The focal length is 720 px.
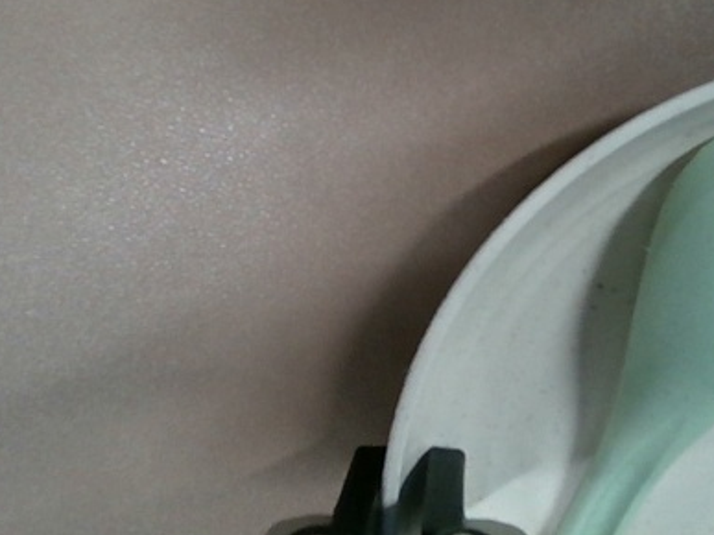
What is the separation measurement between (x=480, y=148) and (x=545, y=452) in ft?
0.228

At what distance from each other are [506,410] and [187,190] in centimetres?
8.3

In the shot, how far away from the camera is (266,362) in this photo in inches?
6.43

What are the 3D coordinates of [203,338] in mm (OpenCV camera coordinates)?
(-33, 15, 163)

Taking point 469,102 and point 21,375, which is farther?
point 21,375

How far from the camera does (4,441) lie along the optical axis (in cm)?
17.2

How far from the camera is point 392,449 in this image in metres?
0.139

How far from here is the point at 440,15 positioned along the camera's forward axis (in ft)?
0.465

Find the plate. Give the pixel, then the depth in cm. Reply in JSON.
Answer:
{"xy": [464, 351], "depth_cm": 14.8}

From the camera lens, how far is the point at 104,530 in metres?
0.177

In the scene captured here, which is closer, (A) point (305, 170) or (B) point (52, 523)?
(A) point (305, 170)

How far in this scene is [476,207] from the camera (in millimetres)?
151

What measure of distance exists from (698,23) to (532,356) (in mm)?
78

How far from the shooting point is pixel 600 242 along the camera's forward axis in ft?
0.477

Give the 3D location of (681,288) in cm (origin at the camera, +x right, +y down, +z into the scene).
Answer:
(6.5, 0.4, 13.6)

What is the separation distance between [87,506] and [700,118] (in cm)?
15.9

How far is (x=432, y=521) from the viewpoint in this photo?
13.1cm
